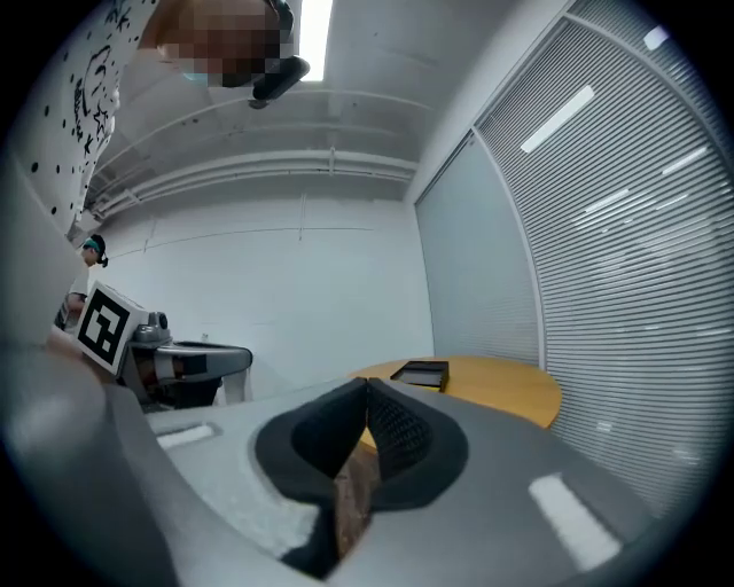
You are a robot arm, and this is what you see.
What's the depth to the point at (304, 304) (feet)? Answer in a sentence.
The depth of the point at (304, 304) is 5.2 ft.

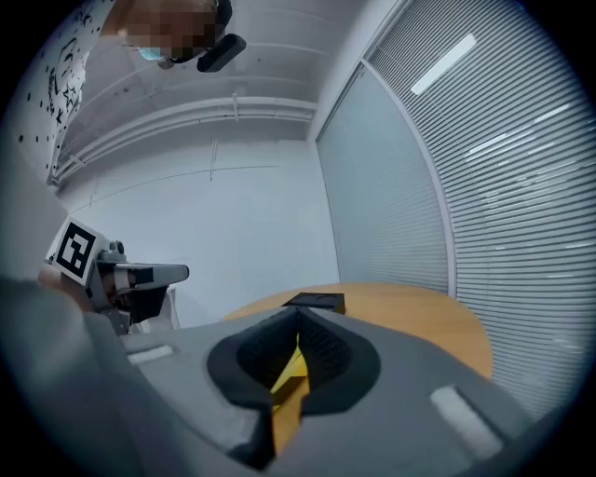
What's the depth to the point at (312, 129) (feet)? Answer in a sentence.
The depth of the point at (312, 129) is 5.0 ft.

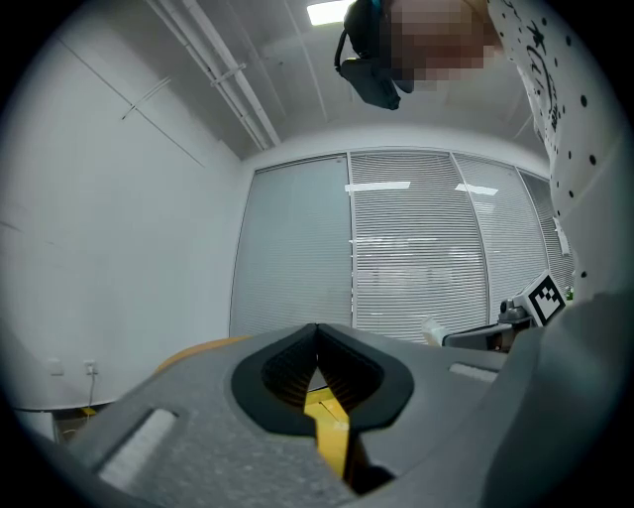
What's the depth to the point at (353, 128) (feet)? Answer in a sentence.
The depth of the point at (353, 128) is 4.2 ft.

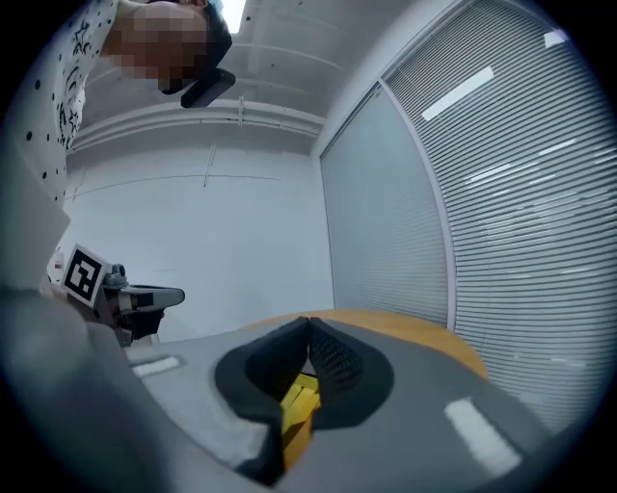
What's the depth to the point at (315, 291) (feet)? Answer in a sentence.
The depth of the point at (315, 291) is 4.8 ft.

